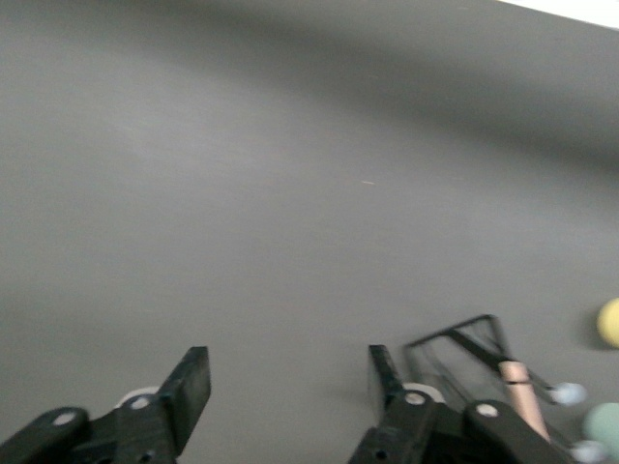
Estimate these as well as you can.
Query: Quick one: depth of pixel (75, 379) (cm)?
Result: ~52.0 cm.
Query: How far does the camera sit from pixel (224, 377) (cm)?
Result: ~52.6 cm.
Query: Need depth of pixel (541, 32) from the camera. I need it in cm.
Result: ~54.5 cm.
Query: how far away is pixel (325, 236) from the camera in this shot
I need it in cm.
Result: ~53.2 cm.
Query: How far do you reckon pixel (541, 32) is from pixel (325, 236) (cm)?
Result: ~43.6 cm.
Query: camera to pixel (284, 69) distance pls
I need it in cm.
Result: ~53.4 cm.
Query: Any idea how far pixel (548, 16) is from pixel (75, 379) (cm)?
Result: ~85.6 cm.
Query: What's the depth of pixel (548, 16) in this frame (cm)?
Result: ~54.6 cm.
